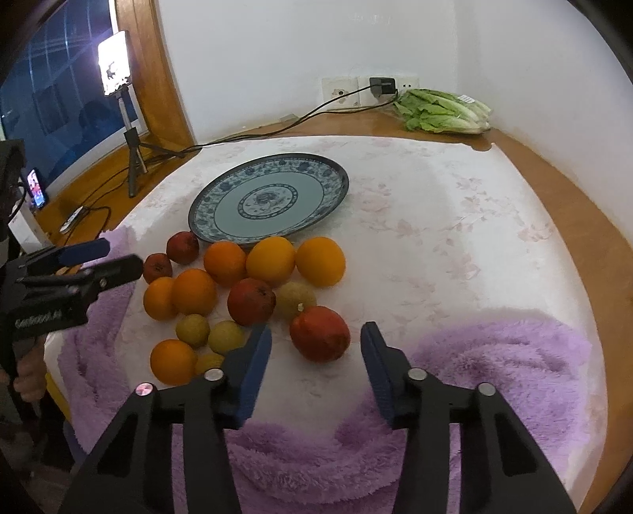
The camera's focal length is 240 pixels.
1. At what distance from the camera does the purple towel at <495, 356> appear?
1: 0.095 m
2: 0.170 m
1
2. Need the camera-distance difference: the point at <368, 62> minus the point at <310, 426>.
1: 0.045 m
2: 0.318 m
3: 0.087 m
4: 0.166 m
2
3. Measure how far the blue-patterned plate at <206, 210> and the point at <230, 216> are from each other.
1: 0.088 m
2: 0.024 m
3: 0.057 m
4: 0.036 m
4
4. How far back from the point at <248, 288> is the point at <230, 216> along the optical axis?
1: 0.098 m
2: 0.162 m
1
